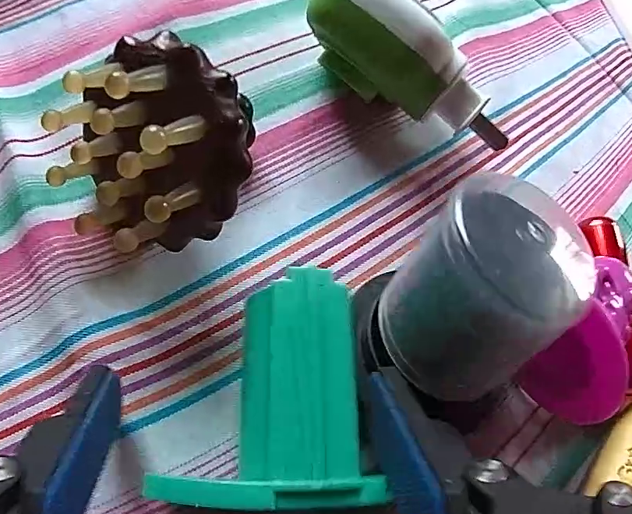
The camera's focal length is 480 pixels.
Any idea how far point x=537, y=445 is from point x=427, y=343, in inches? Approximately 3.1 in.
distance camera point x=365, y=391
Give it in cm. The depth is 12.0 cm.
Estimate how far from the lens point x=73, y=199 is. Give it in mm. That's 145 mm.
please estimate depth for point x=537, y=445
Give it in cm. Somewhere near 15.1 cm.
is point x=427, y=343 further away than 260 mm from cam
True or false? False
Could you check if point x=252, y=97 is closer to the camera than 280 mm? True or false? True
